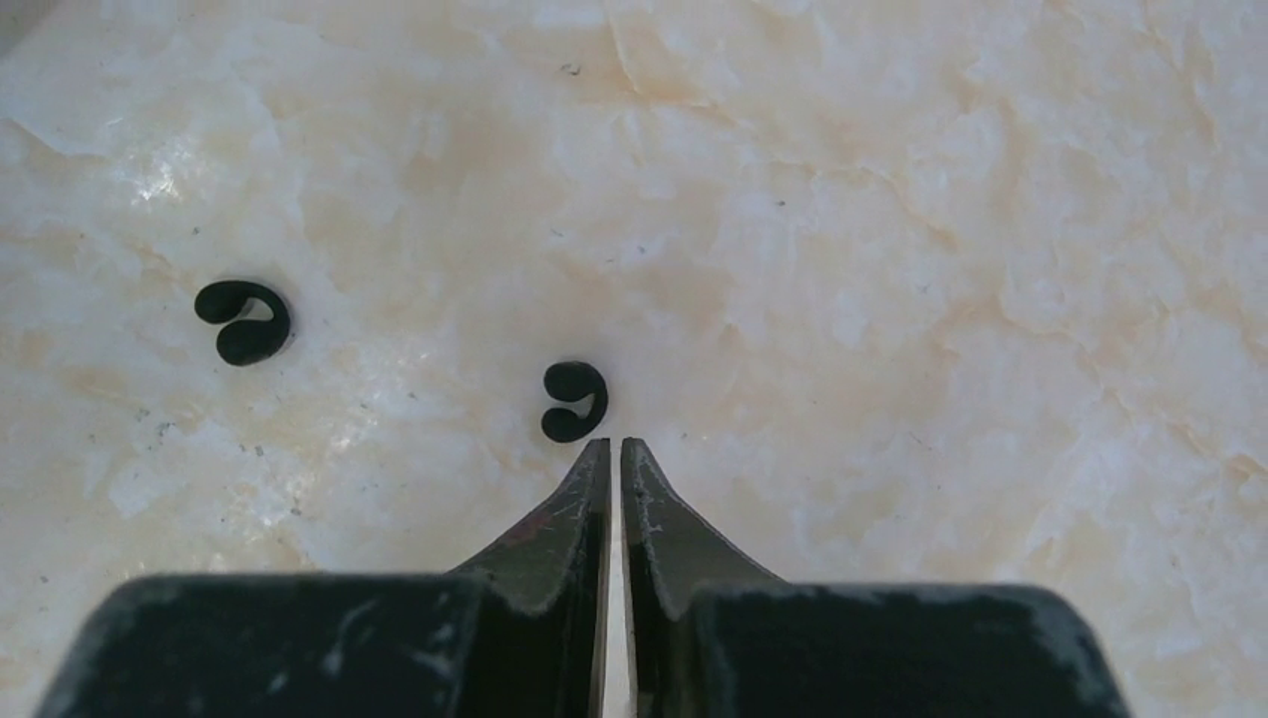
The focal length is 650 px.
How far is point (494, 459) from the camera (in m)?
0.216
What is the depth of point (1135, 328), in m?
0.267
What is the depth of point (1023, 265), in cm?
25.6
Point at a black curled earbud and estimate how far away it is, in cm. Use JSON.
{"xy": [253, 337], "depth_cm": 19.4}
